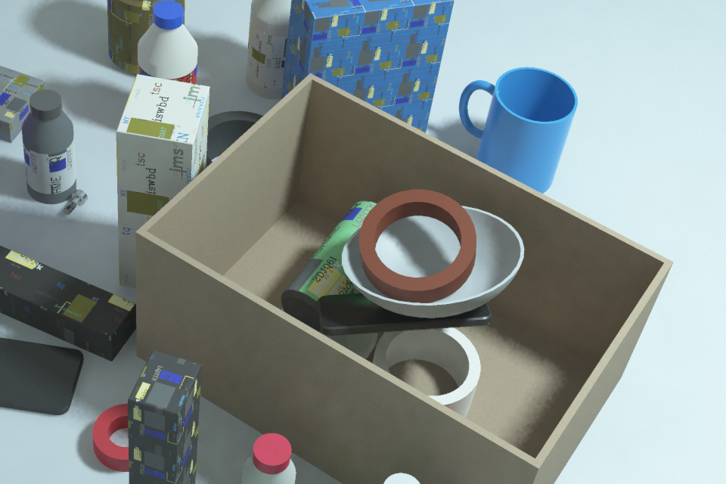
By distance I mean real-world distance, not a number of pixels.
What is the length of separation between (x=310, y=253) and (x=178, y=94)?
24.2cm

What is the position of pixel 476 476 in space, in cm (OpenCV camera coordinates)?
(8.8, 18.3, 103.1)

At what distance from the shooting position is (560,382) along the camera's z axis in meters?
1.25

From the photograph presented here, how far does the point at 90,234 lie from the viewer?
1305mm

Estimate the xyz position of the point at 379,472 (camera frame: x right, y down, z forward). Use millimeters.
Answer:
(14, 193, 1105)

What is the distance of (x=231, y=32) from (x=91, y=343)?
1.599 feet

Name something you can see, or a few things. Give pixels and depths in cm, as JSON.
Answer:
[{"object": "bottle", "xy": [48, 150], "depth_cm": 126.9}]

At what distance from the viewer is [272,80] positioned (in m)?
1.45

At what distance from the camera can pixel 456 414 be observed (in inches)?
39.56

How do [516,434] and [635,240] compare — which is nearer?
[516,434]

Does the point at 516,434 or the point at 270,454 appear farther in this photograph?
the point at 516,434

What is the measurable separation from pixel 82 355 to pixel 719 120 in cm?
79.2

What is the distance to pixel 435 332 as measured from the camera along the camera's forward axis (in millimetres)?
1214

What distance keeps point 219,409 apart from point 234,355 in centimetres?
8.7

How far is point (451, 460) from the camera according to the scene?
3.403ft

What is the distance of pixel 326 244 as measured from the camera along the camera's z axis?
1219 mm

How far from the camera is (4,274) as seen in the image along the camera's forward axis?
1210 millimetres

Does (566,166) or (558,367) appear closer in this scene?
(558,367)
